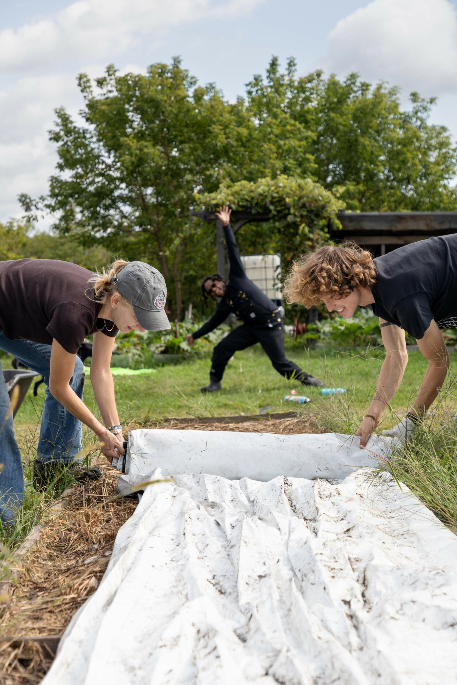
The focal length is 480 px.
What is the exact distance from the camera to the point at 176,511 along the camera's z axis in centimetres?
219

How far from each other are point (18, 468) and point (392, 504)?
5.54 ft

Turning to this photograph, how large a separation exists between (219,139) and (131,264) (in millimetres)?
14660

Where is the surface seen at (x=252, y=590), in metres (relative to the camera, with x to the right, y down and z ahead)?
(0.08, 0.81, 1.57)

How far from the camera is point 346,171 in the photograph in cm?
2227

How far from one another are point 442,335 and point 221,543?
1519mm

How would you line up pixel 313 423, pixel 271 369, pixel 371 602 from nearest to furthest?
pixel 371 602 < pixel 313 423 < pixel 271 369

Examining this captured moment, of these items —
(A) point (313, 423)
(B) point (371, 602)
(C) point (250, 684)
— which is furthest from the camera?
(A) point (313, 423)

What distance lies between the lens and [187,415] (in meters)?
4.34

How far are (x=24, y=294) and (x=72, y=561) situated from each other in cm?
115

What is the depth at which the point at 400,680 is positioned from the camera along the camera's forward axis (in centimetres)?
114

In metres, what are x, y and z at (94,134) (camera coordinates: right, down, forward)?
(-4.45, -6.90, 16.02)

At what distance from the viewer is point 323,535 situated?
1884 mm

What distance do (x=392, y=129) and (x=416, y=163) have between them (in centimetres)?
205

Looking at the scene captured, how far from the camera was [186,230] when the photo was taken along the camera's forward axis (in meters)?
11.6

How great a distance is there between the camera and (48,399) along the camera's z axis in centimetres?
256

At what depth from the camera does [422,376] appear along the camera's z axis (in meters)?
5.21

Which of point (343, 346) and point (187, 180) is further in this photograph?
point (187, 180)

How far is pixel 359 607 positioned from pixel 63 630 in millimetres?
901

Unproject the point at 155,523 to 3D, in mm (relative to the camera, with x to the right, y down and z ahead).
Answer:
(-317, 786, 2086)

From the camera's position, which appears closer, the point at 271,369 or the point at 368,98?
the point at 271,369

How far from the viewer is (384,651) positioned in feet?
4.04

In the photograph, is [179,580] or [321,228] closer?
[179,580]
